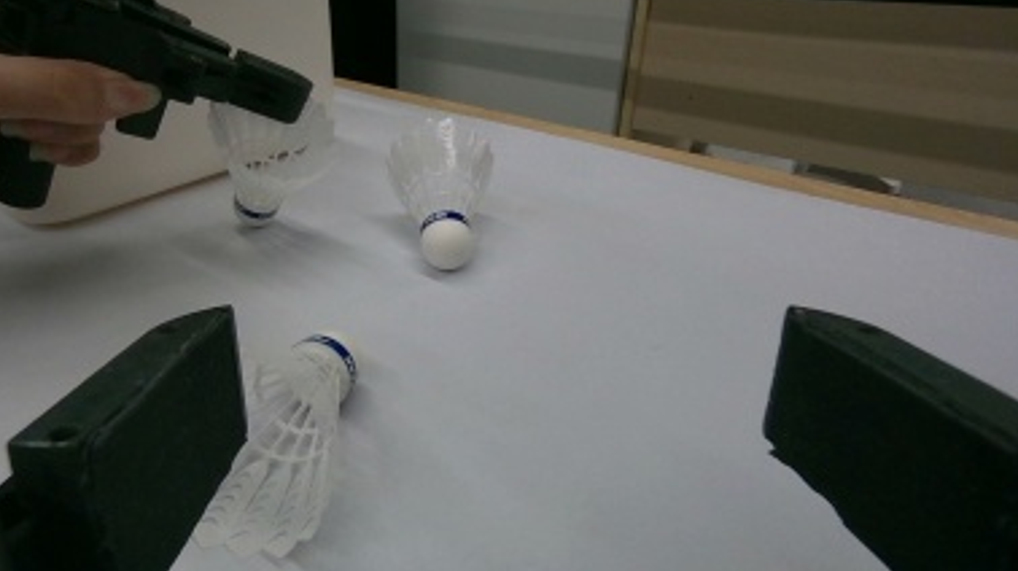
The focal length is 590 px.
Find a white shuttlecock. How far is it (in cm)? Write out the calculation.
Pixel: (437, 154)
Opposite edges: (397, 193), (483, 193)
Span in the image = 483 - 397 = 86 px
True span: about 4.7 cm
Depth = focal length * true span / span in the image = 590 * 4.7 / 86 = 32.2 cm
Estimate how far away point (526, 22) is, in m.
1.535
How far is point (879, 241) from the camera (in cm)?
32.6
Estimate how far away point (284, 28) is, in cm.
39.7
